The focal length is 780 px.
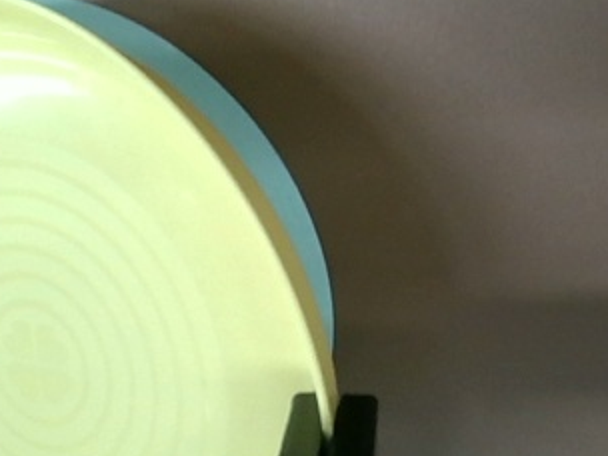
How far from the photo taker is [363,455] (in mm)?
138

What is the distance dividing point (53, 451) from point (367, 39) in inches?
5.30

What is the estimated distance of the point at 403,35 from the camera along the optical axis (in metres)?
0.183

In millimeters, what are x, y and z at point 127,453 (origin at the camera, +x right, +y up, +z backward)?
(-43, -56, -204)

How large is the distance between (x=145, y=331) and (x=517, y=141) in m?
0.100

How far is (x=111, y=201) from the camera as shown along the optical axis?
0.182 metres

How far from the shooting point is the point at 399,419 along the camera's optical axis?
225 mm

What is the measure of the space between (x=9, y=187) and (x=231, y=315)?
6.5 centimetres

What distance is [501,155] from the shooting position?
0.185 m

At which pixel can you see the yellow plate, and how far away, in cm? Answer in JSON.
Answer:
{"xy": [27, 299], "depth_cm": 20.4}

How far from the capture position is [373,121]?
195 mm

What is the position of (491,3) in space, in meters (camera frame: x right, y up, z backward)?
(0.043, 0.052, -0.173)

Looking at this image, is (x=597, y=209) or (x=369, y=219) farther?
(x=369, y=219)

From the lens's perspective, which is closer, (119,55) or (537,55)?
(119,55)

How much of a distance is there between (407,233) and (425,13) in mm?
57

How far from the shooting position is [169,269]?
0.181m

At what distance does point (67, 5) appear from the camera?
7.25 inches

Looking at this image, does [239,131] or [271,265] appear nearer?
[271,265]
